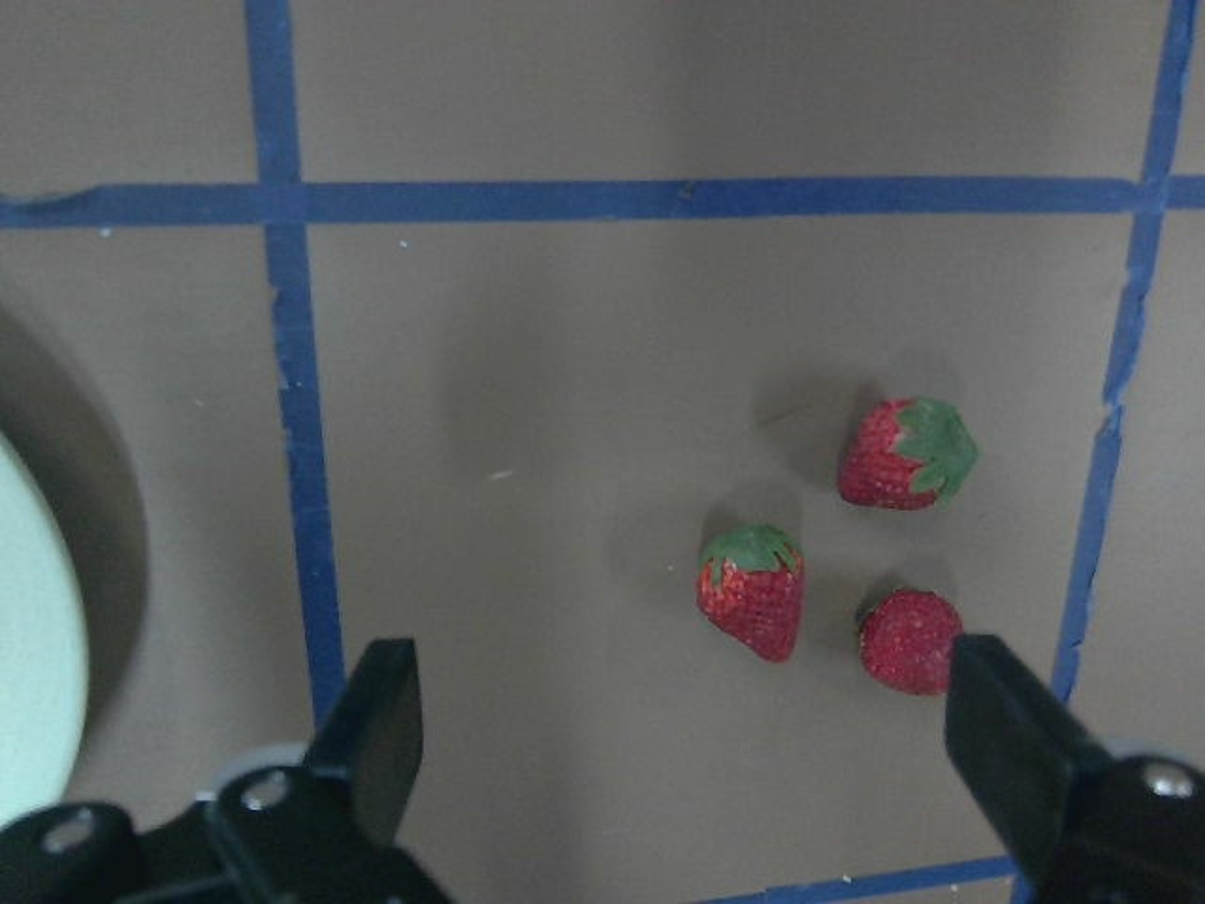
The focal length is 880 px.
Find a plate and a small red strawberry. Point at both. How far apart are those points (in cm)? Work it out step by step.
Plate: at (44, 635), depth ≈ 21.2 cm
Small red strawberry: at (750, 569), depth ≈ 23.7 cm
Difference in the image plane ≈ 17.5 cm
Depth difference = 23.7 - 21.2 = 2.5 cm
Total distance = √(difference in the image plane² + depth difference²) = √(17.5² + 2.5²) = 17.7 cm
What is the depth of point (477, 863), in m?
0.280
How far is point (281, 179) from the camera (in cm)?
21.1
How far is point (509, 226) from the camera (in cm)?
22.4
